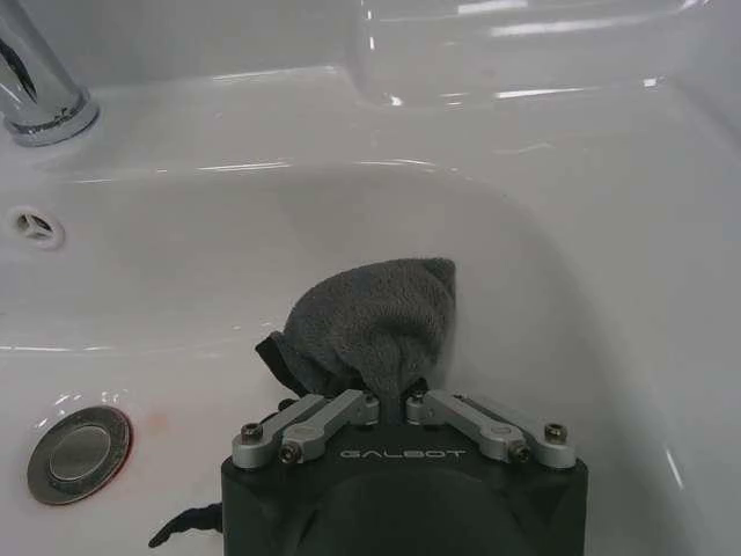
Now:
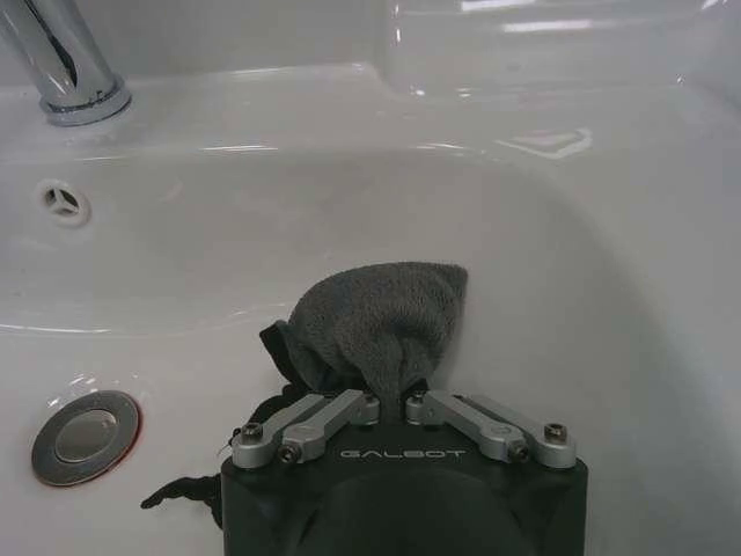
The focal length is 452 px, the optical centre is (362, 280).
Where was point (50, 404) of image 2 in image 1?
[38, 426]
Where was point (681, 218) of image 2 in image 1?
[652, 247]
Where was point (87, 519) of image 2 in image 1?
[84, 537]
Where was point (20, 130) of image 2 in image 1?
out of view
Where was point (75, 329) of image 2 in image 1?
[62, 347]
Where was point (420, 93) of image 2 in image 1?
[396, 100]
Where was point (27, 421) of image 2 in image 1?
[20, 440]
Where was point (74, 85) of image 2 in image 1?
[34, 100]
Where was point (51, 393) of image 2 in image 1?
[38, 414]
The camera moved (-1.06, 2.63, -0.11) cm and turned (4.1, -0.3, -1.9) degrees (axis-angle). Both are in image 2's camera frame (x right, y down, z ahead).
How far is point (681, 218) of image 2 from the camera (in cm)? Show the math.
In image 1: (652, 247)
Lens distortion: small
With the camera's turn undone = (652, 247) rotated by (-4.1, 0.3, 1.9) degrees = (655, 289)
Shift in y = 289 - 218 = 71 px
Pixels from centre = 289 - 280 = 9 px
Depth = (focal length × move down - pixels from centre × move ahead) / shift = (452 × 2.63 - 9 × (-0.11)) / 71 = (1188.76 - (-0.99)) / 71 = 1189.75 / 71 = 16.8 cm
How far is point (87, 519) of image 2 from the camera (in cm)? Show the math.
In image 1: (84, 537)
Lens distortion: small
With the camera's turn undone = (84, 537) rotated by (-4.1, 0.3, 1.9) degrees = (66, 571)
Shift in y = 571 - 519 = 52 px
Pixels from centre = 571 - 280 = 291 px
Depth = (focal length × move down - pixels from centre × move ahead) / shift = (452 × 2.63 - 291 × (-0.11)) / 52 = (1188.76 - (-32.01)) / 52 = 1220.77 / 52 = 23.5 cm
